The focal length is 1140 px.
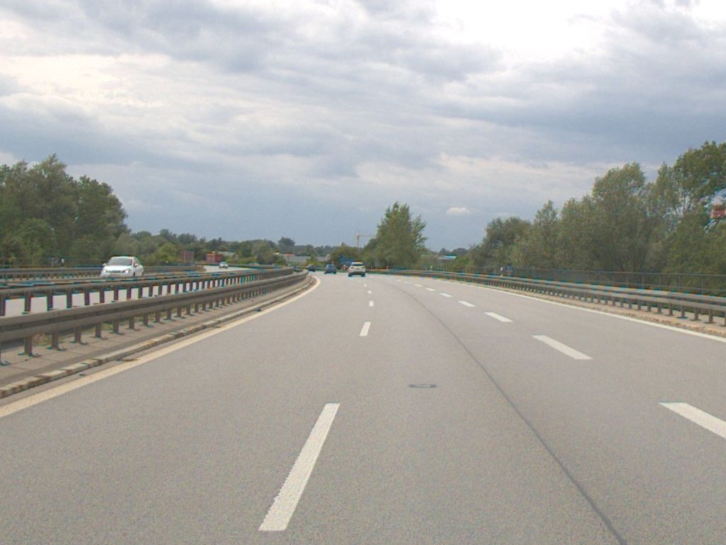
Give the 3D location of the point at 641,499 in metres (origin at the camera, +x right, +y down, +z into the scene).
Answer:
(1.79, 1.39, 7.21)

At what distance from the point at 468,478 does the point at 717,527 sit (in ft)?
6.62

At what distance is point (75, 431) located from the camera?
10.4 metres

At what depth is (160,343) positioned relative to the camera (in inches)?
853

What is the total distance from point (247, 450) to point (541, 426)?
2860 millimetres

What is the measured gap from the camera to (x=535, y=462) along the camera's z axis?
28.0ft

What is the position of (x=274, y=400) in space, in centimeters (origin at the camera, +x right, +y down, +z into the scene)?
(-97, 135, 1270)

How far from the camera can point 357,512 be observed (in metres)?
7.00

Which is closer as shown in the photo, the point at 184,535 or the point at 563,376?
the point at 184,535

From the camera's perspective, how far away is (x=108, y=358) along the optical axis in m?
18.2

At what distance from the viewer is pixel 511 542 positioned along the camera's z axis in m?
6.14

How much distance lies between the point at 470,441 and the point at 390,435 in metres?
0.77

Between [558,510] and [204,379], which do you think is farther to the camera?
[204,379]

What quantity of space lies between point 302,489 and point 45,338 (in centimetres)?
1229

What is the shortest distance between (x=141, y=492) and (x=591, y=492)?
2.96m

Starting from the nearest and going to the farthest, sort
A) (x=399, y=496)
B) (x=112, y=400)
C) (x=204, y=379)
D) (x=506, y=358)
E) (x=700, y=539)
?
(x=700, y=539), (x=399, y=496), (x=112, y=400), (x=204, y=379), (x=506, y=358)

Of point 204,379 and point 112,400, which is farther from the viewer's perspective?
point 204,379

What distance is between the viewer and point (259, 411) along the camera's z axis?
11779 mm

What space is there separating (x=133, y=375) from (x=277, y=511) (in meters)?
8.96

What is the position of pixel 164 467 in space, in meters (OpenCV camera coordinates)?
(-1.46, 1.37, 8.54)

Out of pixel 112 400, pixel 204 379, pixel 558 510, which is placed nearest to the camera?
pixel 558 510

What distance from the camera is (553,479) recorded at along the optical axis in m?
7.84

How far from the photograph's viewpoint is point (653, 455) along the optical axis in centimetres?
878
